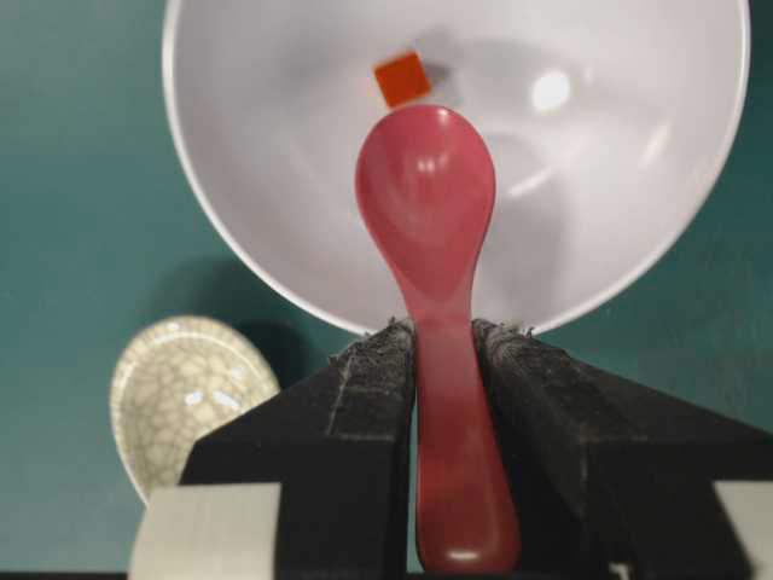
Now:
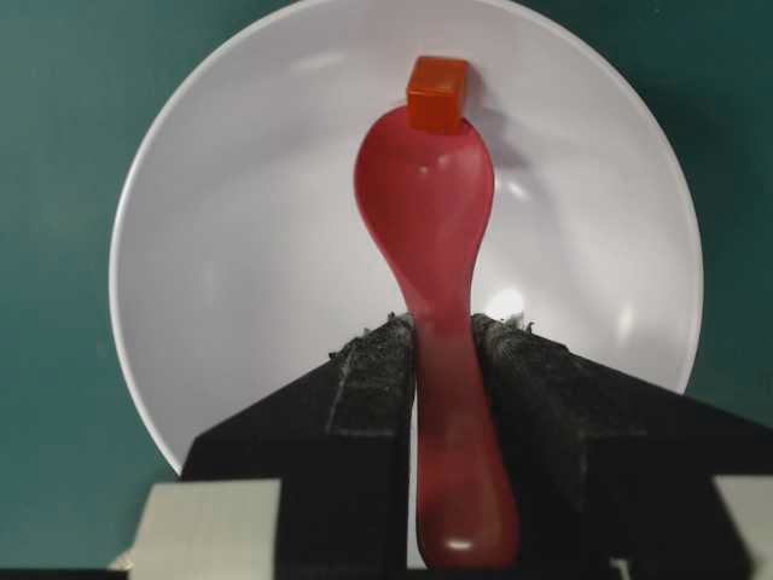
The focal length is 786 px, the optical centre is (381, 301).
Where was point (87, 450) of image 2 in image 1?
[113, 237]
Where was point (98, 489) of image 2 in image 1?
[121, 277]
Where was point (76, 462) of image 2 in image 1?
[101, 248]
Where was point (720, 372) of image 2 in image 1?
[738, 201]
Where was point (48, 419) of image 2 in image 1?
[76, 205]
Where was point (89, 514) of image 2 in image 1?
[111, 300]
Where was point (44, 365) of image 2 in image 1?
[74, 150]
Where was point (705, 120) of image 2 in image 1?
out of view
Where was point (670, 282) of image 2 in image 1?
[713, 75]
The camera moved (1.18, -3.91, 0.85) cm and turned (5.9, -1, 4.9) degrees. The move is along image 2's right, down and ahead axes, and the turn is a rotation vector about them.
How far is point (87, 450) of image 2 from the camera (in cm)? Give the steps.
Same point in image 1: (113, 237)
Lens distortion: small
With the camera's turn undone = (113, 237) rotated by (-5.9, 1, -4.9) degrees = (128, 340)
Shift in y = 340 − 450 = -110 px
Pixels from centre = 340 − 301 = 39 px
Depth = (focal length × move down − pixels from centre × move ahead) / shift = (786 × (-3.91) − 39 × 0.85) / (-110) = (-3073.26 − 33.15) / (-110) = -3106.41 / (-110) = 28.2 cm
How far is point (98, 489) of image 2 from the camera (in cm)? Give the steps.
Same point in image 1: (121, 277)
Lens distortion: small
With the camera's turn undone = (121, 277) rotated by (-5.9, 1, -4.9) degrees = (138, 380)
Shift in y = 380 − 489 = -109 px
Pixels from centre = 380 − 301 = 79 px
Depth = (focal length × move down − pixels from centre × move ahead) / shift = (786 × (-3.91) − 79 × 0.85) / (-109) = (-3073.26 − 67.15) / (-109) = -3140.41 / (-109) = 28.8 cm
